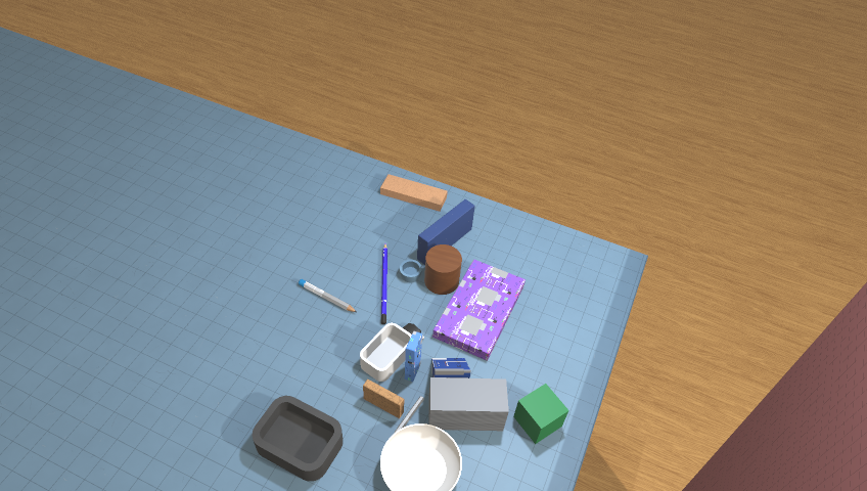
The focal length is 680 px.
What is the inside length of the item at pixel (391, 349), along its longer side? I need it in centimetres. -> 6.2
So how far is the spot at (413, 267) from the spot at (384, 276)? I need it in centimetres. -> 4.6
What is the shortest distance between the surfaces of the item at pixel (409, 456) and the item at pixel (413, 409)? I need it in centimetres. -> 1.3
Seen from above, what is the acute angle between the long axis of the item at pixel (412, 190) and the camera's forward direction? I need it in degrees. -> 74
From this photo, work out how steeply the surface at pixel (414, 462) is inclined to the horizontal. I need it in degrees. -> 0
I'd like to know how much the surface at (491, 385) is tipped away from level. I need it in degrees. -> 0
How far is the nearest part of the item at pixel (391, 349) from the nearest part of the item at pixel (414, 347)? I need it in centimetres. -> 0.9
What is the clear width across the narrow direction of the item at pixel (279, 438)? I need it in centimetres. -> 5.3
